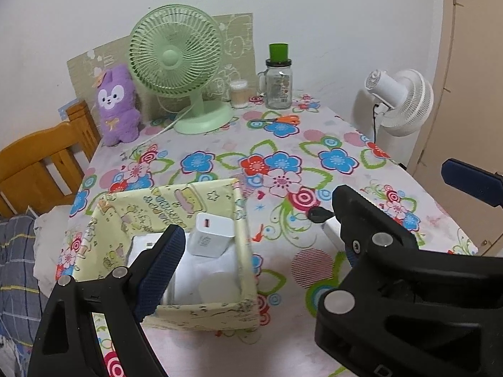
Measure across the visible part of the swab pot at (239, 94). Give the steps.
True size ~ 8.6 cm
Edges: (240, 79), (240, 108)
Size in pixels = 108 - 79 = 29 px
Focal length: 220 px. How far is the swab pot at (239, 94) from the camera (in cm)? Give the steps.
Distance from the camera = focal length * true size / size in pixels = 220 * 8.6 / 29 = 65.2 cm
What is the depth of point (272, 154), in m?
0.456
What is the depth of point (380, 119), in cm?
77.6
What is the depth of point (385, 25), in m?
0.682
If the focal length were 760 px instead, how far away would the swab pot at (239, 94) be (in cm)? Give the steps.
Distance from the camera = focal length * true size / size in pixels = 760 * 8.6 / 29 = 225.4 cm
